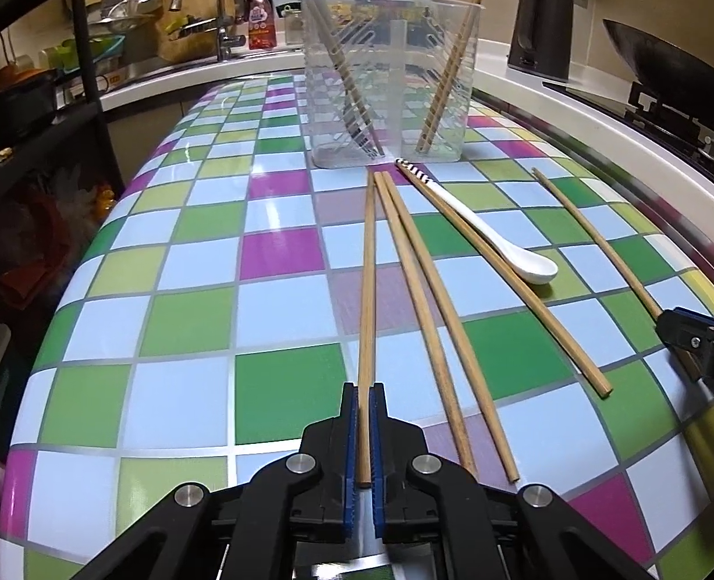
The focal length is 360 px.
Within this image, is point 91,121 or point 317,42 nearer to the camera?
point 317,42

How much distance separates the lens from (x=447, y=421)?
0.13 m

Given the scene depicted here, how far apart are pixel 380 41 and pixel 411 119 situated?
78 mm

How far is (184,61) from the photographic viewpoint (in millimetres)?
1023

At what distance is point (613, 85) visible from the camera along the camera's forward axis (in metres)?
0.72

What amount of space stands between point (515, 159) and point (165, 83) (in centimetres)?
80.8

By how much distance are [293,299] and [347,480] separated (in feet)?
0.38

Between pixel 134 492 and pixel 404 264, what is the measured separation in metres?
0.17

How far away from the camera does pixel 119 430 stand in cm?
11.9

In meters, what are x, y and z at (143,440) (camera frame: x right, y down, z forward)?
(-0.088, 0.060, 0.118)

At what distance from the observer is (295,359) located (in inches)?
6.03

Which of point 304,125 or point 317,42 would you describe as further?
point 304,125

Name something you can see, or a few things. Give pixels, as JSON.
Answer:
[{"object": "clear holder", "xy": [393, 82]}]

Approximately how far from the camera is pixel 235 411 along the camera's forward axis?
0.435 feet

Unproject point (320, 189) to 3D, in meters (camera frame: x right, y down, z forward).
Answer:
(-0.029, -0.079, 0.271)

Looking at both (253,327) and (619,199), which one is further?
(619,199)

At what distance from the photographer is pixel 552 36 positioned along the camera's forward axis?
56.1cm

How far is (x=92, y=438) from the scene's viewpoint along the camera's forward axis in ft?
0.37
